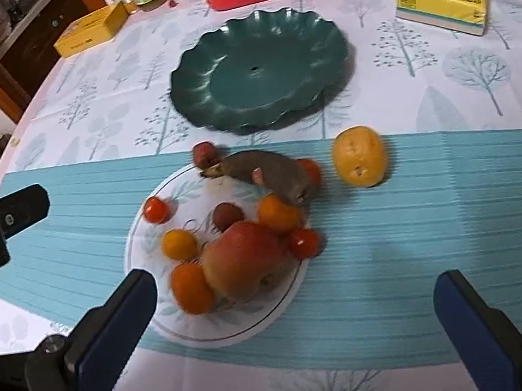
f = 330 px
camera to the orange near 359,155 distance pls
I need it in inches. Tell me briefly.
The orange near 359,155 is at a depth of 11.2 in.

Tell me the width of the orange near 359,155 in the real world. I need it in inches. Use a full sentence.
A grasp on the orange near 359,155 requires a jaw opening of about 1.9 in.

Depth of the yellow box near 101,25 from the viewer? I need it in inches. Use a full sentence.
The distance between the lens and the yellow box near 101,25 is 23.2 in.

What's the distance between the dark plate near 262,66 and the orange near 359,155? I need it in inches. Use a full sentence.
The direct distance between the dark plate near 262,66 and the orange near 359,155 works out to 8.6 in.

